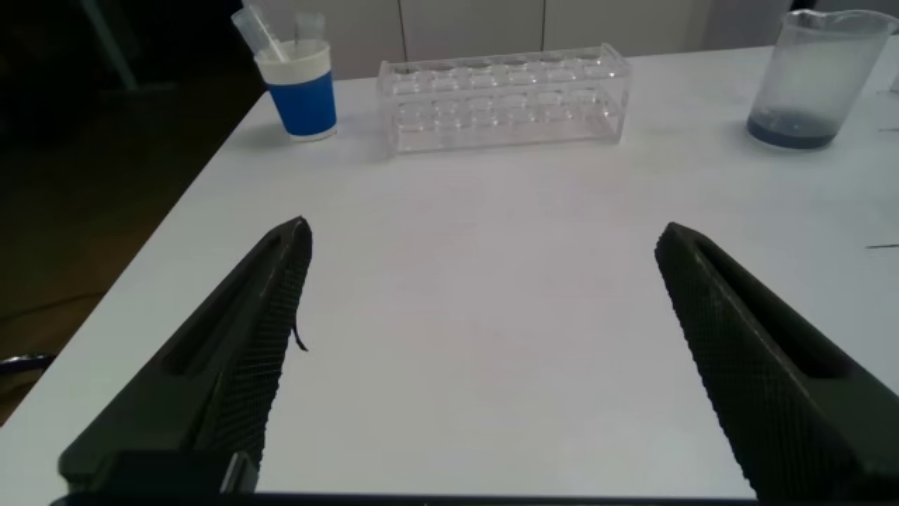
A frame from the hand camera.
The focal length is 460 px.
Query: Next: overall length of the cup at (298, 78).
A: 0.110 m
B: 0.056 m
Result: A
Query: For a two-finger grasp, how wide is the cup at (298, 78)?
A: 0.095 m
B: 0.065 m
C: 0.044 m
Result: B
